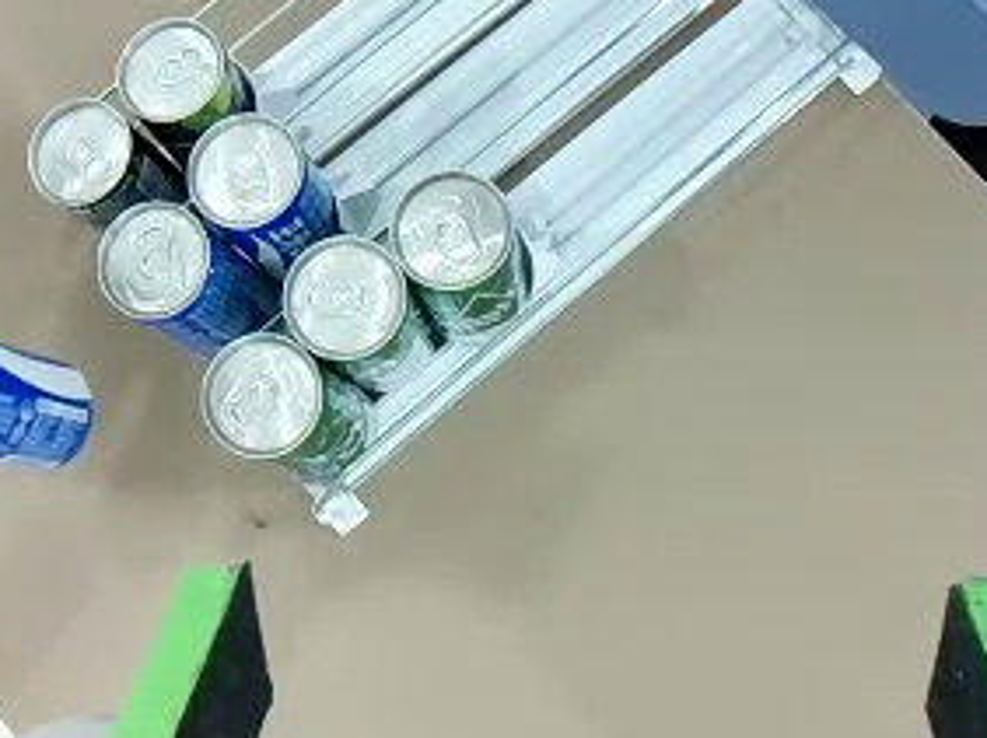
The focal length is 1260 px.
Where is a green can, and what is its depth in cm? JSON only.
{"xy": [460, 246], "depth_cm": 51.5}
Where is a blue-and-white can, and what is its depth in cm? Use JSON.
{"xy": [180, 281], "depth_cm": 51.2}
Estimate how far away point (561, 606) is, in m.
0.62
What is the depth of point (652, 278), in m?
0.66
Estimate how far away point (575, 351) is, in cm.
64.8
